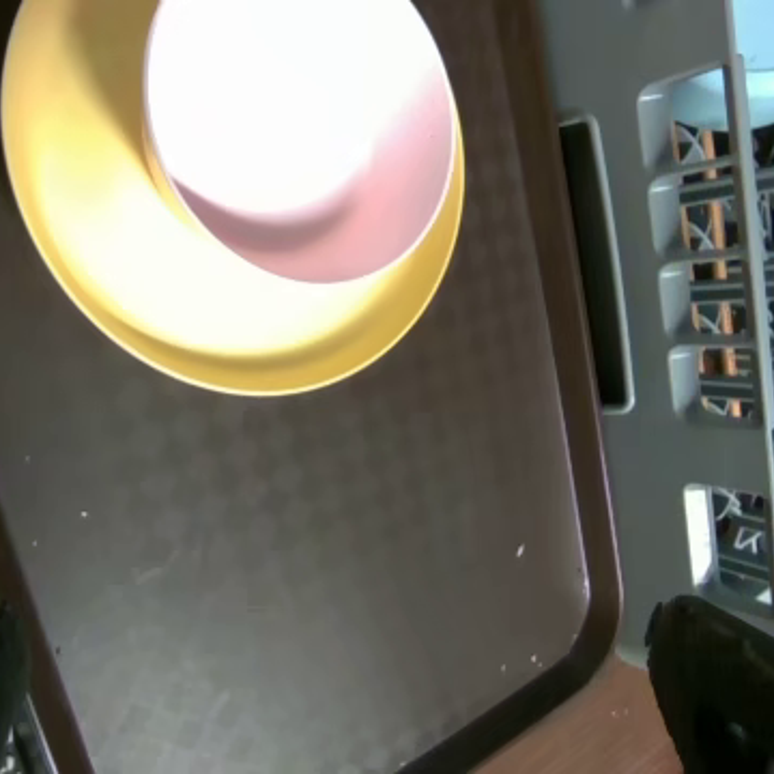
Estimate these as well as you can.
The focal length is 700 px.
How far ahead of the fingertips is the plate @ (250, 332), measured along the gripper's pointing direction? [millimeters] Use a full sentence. The plate @ (250, 332) lies ahead of the gripper tips, along the gripper axis, by 194 mm.
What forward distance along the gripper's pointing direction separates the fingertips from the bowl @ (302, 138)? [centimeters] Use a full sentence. Projected onto the approach axis, the distance from the fingertips to the bowl @ (302, 138) comes to 23 cm.
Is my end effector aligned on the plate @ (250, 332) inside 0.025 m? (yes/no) No
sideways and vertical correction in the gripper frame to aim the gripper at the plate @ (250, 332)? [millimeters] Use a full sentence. The sideways and vertical offset from the gripper's axis to the plate @ (250, 332) is 34 mm to the left and 32 mm down.
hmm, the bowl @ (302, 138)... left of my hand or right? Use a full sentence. With respect to the fingers, the bowl @ (302, 138) is located on the left.
